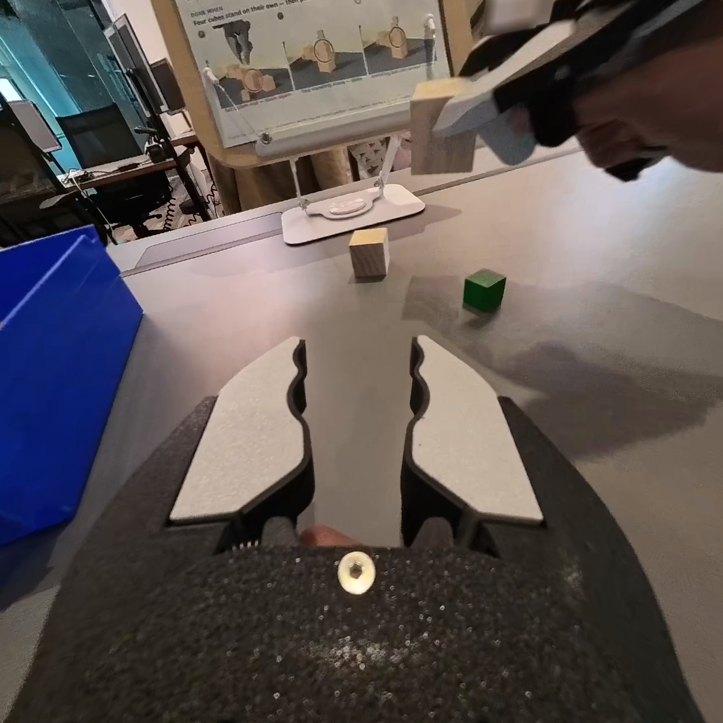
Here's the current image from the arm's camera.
depth to the blue bin at (59, 353) ... 22.1 centimeters
depth at the grey table at (235, 313) ... 34.6 centimeters
which nearer point (497, 206) vs the small green cube at (483, 290) ... the small green cube at (483, 290)
viewer distance to the smaller plain wooden cube at (369, 254) ... 33.4 centimeters
